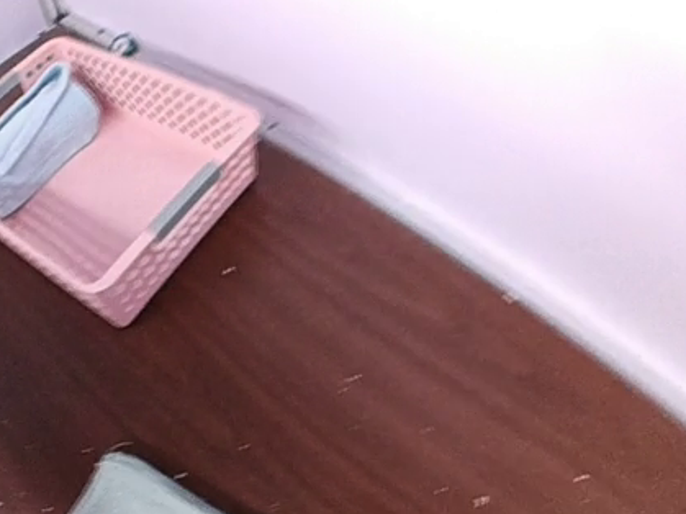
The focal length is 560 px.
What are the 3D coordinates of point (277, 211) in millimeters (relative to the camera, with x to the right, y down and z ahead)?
(-60, -42, 512)

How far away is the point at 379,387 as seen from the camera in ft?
1.394

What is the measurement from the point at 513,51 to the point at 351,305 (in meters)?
0.239

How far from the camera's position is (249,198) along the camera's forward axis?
0.519 metres

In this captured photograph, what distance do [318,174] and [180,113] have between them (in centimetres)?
14.9

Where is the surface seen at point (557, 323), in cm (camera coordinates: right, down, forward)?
(18.9, 5.6, 46.3)

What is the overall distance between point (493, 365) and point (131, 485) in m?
0.296

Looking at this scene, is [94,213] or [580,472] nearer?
[580,472]

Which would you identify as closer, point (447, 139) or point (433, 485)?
point (433, 485)

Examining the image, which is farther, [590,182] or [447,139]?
[447,139]

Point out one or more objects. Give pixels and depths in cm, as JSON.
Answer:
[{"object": "light blue towel", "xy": [31, 139], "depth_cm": 49.1}, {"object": "pink perforated basket", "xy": [146, 200], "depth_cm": 51.0}]

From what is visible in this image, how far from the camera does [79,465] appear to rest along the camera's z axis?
37.4cm

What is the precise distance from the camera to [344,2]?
0.415 m

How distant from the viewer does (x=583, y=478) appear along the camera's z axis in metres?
0.388

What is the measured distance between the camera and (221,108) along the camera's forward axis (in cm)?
48.2

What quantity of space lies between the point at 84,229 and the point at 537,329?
42.5 centimetres

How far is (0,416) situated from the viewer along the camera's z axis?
0.390 m

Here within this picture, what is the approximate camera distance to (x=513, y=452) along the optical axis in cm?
39.9
